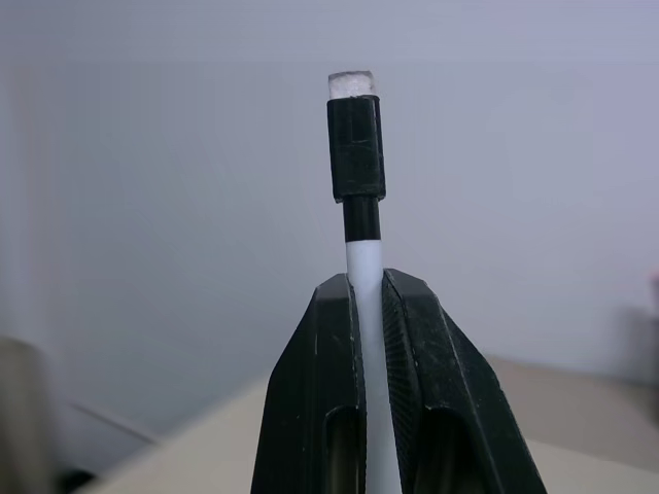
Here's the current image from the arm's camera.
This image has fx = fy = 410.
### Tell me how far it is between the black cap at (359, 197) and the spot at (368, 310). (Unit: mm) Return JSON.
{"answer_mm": 27}

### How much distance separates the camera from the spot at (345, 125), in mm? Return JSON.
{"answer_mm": 99}

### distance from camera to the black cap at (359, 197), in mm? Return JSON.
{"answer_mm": 98}

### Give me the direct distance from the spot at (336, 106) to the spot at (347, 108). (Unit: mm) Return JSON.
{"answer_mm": 3}

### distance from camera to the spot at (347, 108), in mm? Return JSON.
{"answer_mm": 99}

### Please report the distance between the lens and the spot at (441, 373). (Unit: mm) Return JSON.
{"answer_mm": 62}

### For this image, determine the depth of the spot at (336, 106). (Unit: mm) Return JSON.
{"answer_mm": 100}

